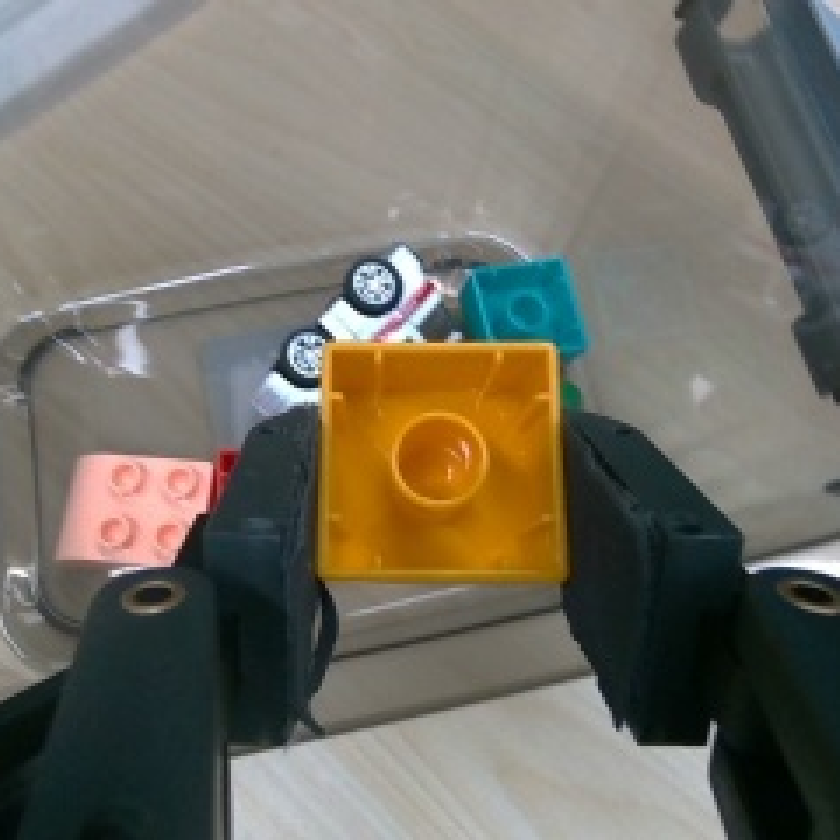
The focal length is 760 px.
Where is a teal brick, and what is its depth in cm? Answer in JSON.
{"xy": [526, 309], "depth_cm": 24.2}
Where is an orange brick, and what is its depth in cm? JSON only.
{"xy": [439, 460], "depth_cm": 10.6}
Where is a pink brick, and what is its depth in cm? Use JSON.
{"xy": [131, 512], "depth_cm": 21.9}
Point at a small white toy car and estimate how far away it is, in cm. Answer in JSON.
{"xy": [365, 313], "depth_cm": 21.6}
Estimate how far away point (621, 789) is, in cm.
22.1
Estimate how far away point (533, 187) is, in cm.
28.3
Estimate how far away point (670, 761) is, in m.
0.223
